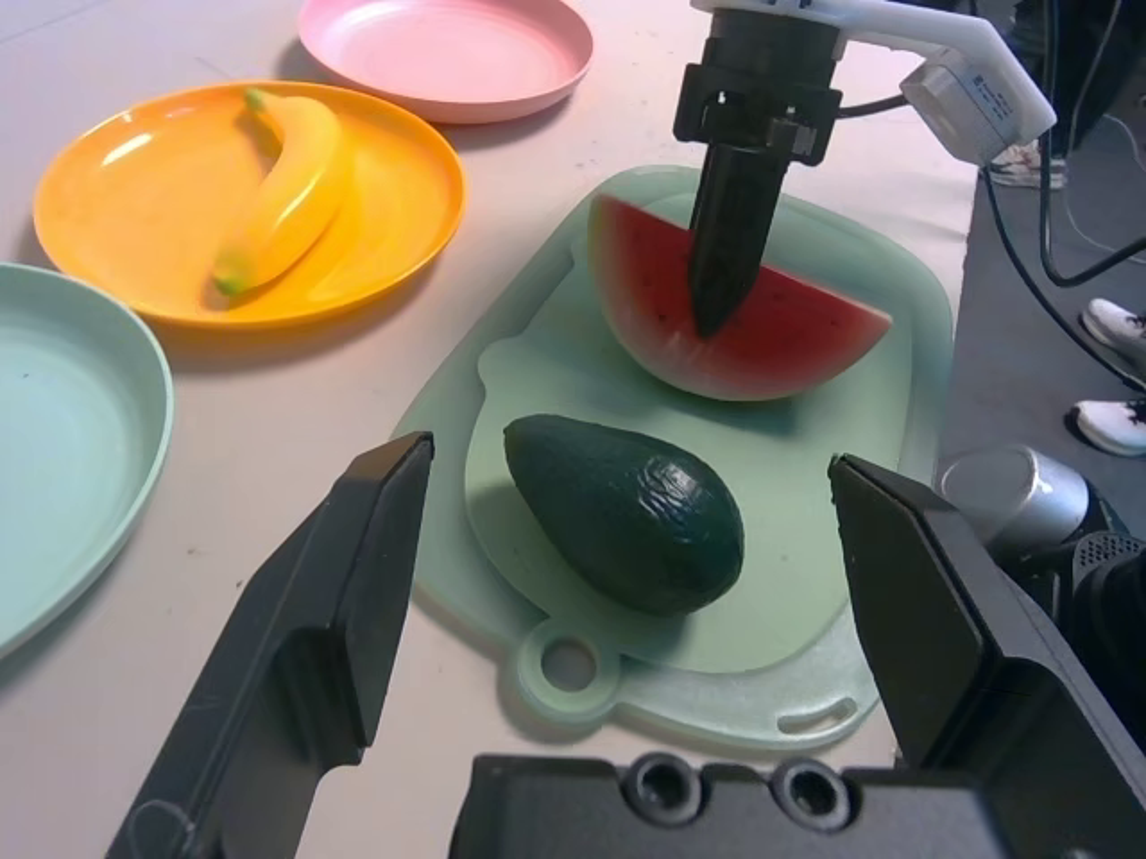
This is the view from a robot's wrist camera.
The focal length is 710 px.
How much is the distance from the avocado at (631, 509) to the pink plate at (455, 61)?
About 39.2 cm
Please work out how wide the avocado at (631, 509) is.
About 5.2 cm
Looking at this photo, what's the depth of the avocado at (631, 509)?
About 22.2 cm
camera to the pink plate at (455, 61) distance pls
About 48.1 cm
